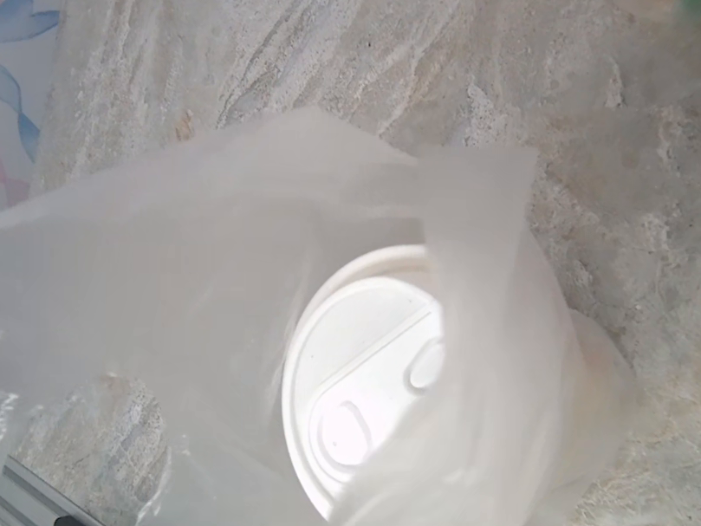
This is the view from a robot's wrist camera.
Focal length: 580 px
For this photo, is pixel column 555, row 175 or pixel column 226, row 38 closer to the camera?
pixel column 555, row 175
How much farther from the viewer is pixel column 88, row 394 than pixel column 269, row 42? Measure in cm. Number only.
7.5
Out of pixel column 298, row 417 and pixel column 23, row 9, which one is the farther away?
pixel column 23, row 9
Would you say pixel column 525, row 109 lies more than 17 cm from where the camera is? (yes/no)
yes
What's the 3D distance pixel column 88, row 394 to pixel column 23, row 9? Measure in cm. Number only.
37.1
